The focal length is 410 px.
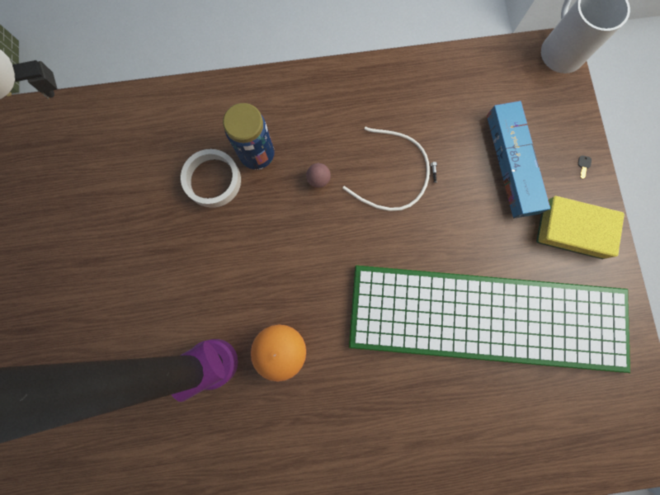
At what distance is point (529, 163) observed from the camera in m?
0.660

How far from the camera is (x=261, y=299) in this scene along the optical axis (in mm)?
659

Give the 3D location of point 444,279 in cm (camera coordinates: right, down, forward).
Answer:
(18.1, 5.0, 65.1)

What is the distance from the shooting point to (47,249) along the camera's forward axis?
2.204ft

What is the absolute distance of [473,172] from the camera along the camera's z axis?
694 millimetres

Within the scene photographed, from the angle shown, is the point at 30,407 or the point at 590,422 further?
the point at 590,422

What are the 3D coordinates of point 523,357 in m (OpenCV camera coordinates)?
(0.298, 0.170, 0.632)

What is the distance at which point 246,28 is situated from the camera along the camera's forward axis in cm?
173.2

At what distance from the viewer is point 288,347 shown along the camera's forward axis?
578 mm

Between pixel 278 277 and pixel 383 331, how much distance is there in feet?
0.614

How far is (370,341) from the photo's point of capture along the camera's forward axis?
2.074ft

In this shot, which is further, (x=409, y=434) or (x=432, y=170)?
(x=432, y=170)

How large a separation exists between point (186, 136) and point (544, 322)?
0.662 meters

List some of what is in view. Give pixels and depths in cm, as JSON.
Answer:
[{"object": "ball", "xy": [318, 175], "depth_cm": 65.2}, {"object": "key", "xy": [584, 164], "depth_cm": 69.4}, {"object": "sponge", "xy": [581, 228], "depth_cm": 64.3}]

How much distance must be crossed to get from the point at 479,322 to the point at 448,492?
0.256 metres

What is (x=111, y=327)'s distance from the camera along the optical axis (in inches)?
25.66

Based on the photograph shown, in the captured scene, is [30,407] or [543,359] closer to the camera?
[30,407]

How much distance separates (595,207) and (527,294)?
175 mm
